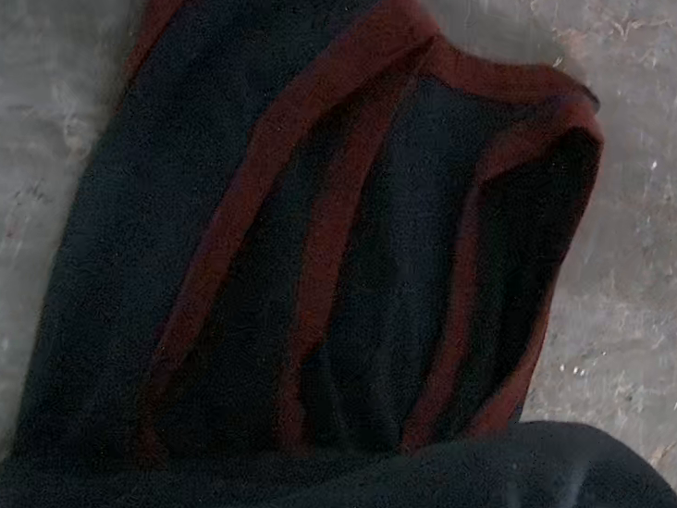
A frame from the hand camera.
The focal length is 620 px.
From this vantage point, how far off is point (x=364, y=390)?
26.1 cm

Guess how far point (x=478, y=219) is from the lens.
28.2 cm

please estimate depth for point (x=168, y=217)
22.2 cm

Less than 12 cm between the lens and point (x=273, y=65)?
no

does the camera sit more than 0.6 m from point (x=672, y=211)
no

